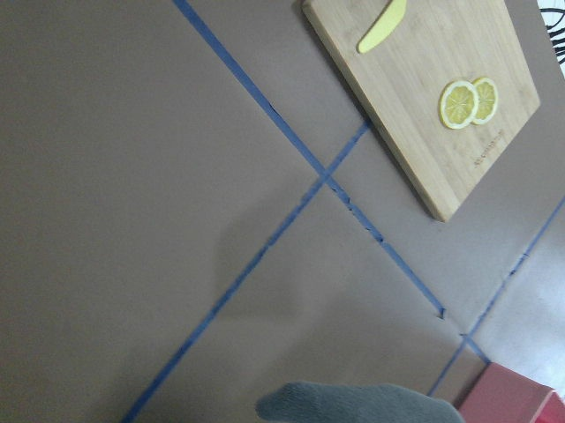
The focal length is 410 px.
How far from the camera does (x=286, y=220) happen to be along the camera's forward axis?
0.42 metres

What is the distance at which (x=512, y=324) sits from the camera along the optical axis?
0.60 metres

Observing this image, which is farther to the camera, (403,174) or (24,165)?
(403,174)

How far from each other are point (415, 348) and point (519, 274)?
0.20m

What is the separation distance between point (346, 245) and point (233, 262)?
5.18 inches

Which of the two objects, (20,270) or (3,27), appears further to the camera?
(20,270)

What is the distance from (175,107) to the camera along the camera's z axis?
1.184ft

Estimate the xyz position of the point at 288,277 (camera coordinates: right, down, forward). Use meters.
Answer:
(0.006, 0.067, 0.434)

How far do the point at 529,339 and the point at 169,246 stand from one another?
56.4cm

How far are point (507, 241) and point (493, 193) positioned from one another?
8.1 cm

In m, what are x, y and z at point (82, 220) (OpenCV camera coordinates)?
(-0.168, 0.006, 0.344)

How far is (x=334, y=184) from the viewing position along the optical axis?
0.44 m

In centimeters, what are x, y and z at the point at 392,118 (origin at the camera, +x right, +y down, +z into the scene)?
(11.8, -10.3, 44.1)

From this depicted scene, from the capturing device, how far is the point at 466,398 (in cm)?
58.7

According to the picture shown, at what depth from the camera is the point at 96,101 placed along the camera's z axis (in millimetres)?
335

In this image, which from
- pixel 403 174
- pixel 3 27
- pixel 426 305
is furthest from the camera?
pixel 426 305

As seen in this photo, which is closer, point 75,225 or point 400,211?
point 75,225

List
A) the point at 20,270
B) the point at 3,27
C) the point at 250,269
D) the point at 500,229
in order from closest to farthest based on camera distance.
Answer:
1. the point at 3,27
2. the point at 20,270
3. the point at 250,269
4. the point at 500,229

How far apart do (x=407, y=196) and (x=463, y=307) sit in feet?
0.62

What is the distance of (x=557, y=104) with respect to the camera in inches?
22.03

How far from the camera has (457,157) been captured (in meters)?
0.49

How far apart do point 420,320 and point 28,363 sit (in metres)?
0.43

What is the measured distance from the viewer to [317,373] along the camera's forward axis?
46.8 cm
